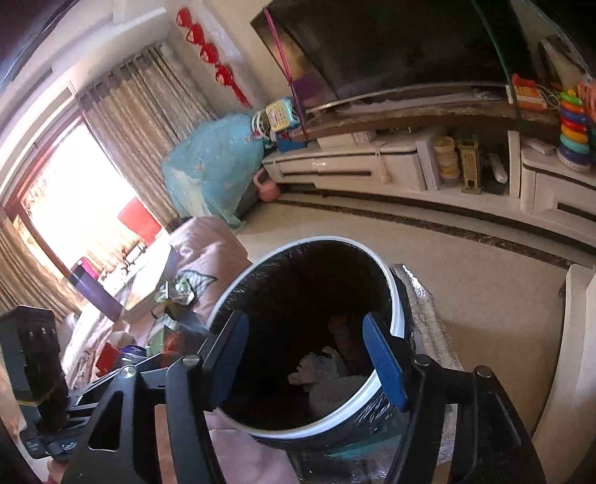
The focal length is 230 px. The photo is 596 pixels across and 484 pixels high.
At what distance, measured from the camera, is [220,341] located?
0.281 feet

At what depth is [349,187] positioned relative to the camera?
1.06 metres

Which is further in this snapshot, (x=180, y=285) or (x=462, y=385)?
(x=180, y=285)

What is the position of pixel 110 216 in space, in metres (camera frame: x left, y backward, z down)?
(2.686, -2.341, -0.531)

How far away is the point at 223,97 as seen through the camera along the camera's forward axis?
1.60m

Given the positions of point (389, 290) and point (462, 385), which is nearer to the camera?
point (462, 385)

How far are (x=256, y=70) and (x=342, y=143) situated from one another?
95.7cm

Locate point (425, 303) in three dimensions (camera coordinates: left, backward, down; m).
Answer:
(-0.240, -0.397, 0.096)

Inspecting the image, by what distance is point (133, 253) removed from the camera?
2.73 m

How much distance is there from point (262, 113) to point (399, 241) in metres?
1.18

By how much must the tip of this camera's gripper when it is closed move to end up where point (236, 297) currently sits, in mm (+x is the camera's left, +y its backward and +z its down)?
(75, -117, 11)

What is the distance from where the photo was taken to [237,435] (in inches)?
5.75

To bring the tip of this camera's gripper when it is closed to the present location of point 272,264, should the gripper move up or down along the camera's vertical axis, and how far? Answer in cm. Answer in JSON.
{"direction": "up", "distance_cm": 2.6}

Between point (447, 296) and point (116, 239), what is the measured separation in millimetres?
3686

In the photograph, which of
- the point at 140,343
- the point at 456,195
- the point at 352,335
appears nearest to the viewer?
the point at 352,335

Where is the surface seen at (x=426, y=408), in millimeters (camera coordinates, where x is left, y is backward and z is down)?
(-38, -51, 47)

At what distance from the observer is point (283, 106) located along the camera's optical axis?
1120mm

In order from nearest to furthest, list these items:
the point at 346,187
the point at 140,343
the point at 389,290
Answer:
the point at 389,290 < the point at 140,343 < the point at 346,187

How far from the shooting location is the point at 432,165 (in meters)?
0.67

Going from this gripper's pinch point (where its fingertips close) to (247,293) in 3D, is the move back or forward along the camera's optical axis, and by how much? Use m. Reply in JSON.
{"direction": "forward", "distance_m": 0.123}

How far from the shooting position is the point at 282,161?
1.30 meters

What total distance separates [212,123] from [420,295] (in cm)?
193.0

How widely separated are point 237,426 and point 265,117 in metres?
1.58

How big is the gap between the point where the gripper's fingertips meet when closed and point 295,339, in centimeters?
16.3

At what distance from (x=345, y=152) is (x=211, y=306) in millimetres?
857

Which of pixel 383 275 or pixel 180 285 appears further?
pixel 180 285

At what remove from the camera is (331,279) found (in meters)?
0.25
